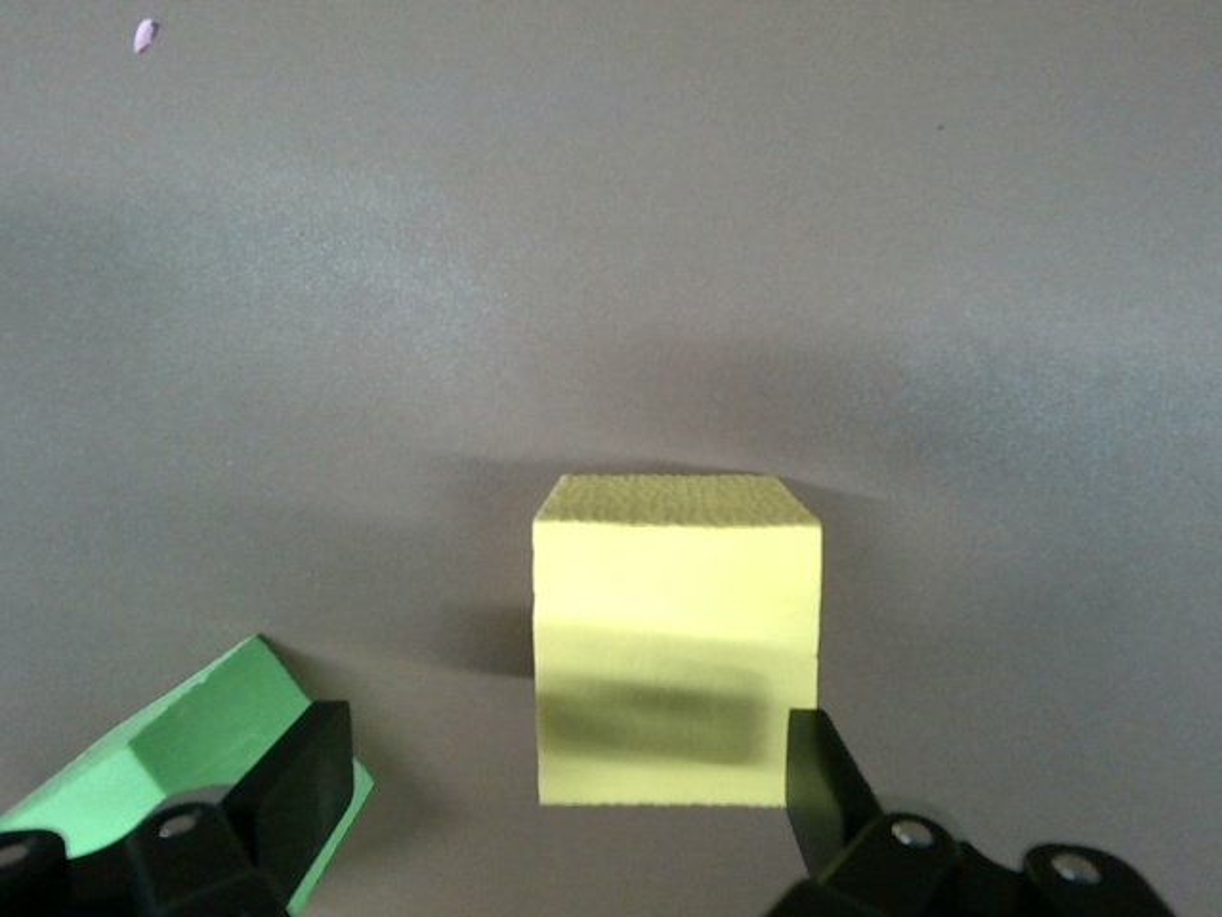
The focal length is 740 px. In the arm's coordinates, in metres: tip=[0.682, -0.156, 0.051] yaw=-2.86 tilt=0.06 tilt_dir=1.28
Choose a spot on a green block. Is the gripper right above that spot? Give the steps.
Green block: pixel (193, 734)
Where the gripper would land: (570, 746)
Offset right in the picture ~ -0.097 m
Offset up in the picture ~ -0.006 m
Picture right, in the arm's axes = (cos(yaw), sin(yaw)) = (cos(-2.86), sin(-2.86)) = (-0.961, -0.278)
Picture up, in the arm's axes = (-sin(yaw), cos(yaw)) = (0.278, -0.961)
Move = offset right * picture right + offset up * picture up = -0.097 * (-0.961, -0.278) + (-0.006) * (0.278, -0.961) = (0.092, 0.033) m
Target = tip + move = (0.682, -0.156) + (0.092, 0.033) = (0.774, -0.123) m
Distance to move = sqrt(0.092**2 + 0.033**2) = 0.098 m
Lined up (within 0.02 m)? 0.098 >= 0.02, so no
